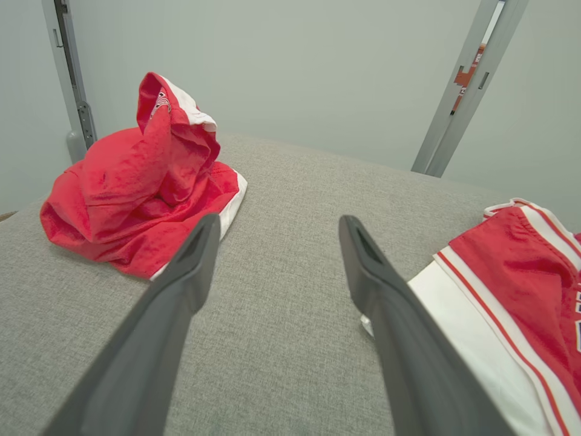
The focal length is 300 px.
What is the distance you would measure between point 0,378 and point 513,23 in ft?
2.876

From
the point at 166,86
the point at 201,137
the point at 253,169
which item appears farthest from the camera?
the point at 253,169

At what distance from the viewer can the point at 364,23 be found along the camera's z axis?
0.612 meters

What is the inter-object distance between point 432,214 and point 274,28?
0.548m

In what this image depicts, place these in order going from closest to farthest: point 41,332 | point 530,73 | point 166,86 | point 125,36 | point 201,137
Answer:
point 41,332 → point 166,86 → point 201,137 → point 530,73 → point 125,36

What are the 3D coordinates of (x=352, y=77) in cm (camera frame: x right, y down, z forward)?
(14.1, -32.1, 67.4)

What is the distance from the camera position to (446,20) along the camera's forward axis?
1.920ft

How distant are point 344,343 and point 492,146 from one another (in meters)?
0.701

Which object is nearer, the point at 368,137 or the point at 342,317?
the point at 342,317

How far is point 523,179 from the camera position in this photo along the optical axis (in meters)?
0.733

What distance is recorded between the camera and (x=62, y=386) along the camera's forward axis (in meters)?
0.165

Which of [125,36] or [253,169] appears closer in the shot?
[253,169]

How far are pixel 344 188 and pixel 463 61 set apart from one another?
0.480m

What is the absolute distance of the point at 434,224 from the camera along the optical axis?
34.2 centimetres

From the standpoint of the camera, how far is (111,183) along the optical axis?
0.195 meters

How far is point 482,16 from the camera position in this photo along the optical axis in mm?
573

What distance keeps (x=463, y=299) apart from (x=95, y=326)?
27.9cm

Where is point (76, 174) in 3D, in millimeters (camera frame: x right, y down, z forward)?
(-183, -37, 234)

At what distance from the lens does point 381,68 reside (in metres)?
0.653

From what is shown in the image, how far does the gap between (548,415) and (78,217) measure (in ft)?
1.142

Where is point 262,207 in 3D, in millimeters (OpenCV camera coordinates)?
(-30, -12, 314)

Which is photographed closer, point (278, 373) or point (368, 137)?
point (278, 373)

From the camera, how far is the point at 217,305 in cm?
21.7
